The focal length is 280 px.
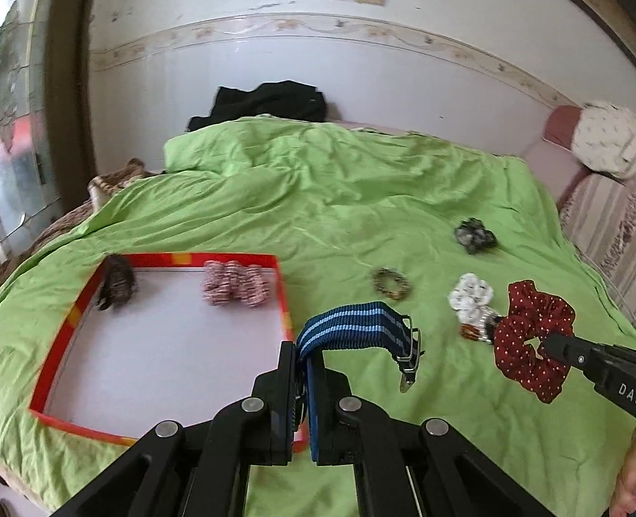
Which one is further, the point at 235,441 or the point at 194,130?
the point at 194,130

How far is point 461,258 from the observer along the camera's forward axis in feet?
1.648

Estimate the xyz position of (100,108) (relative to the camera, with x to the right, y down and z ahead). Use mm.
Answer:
(-894, -658, 771)

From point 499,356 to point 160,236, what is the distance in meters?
0.509

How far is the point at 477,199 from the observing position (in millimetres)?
623

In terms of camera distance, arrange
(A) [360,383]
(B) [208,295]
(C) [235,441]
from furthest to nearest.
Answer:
(B) [208,295] > (A) [360,383] > (C) [235,441]

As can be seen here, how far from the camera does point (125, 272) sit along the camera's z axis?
285 mm

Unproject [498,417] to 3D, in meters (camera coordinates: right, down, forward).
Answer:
(0.200, 0.166, 0.216)

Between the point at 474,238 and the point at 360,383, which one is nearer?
the point at 360,383

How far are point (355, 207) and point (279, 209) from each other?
0.165m

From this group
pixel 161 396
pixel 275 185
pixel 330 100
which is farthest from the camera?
pixel 330 100

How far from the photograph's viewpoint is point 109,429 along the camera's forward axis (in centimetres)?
15.7

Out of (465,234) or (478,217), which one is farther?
(478,217)

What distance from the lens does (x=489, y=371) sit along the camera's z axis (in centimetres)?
28.0

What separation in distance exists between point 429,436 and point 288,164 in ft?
2.099

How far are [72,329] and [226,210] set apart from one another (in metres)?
0.374

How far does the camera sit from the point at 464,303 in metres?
0.362

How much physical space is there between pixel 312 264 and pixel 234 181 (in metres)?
0.285

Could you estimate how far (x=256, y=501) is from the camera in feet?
0.467

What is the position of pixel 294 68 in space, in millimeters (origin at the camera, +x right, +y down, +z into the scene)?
(-65, -630, 758)

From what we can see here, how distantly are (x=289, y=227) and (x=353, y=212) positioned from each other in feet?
0.468

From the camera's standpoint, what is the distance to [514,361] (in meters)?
0.156

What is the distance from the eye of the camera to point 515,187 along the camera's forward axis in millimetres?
592
